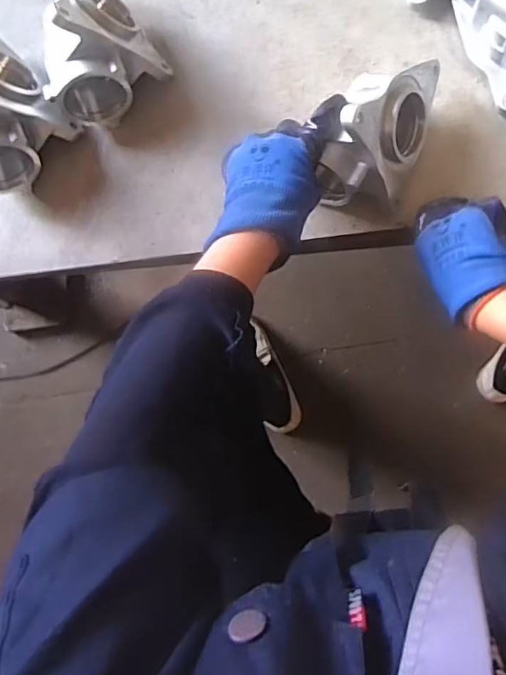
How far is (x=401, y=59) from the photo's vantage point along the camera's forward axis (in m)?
0.521

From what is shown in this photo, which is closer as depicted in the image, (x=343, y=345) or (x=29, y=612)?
(x=29, y=612)

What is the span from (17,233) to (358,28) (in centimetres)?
43.9

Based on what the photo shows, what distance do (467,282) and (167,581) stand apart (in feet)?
1.017

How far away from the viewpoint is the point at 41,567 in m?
0.270

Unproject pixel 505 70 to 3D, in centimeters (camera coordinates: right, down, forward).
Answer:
(27.0, -28.4, 48.0)

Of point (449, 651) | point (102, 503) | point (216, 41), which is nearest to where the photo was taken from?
point (449, 651)

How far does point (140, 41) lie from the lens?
21.68 inches

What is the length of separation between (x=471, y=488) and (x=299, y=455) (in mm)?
295

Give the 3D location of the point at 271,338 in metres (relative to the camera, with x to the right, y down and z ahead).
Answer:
(0.041, -0.007, 0.964)

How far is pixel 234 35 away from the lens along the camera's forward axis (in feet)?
1.802

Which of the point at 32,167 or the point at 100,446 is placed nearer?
the point at 100,446

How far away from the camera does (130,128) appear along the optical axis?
22.27 inches

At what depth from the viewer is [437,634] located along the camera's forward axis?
236mm

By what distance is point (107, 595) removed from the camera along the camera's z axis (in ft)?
0.819

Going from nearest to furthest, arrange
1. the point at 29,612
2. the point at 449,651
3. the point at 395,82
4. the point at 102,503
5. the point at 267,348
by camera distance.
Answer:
1. the point at 449,651
2. the point at 29,612
3. the point at 102,503
4. the point at 395,82
5. the point at 267,348

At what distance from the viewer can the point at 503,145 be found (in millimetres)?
497

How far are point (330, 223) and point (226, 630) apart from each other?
37.9 cm

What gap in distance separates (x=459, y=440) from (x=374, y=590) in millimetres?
689

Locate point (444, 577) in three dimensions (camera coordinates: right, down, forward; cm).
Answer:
(9.4, 11.1, 26.3)

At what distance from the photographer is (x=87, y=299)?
101.3cm

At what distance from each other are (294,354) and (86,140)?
525 millimetres

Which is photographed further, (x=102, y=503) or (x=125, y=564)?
(x=102, y=503)
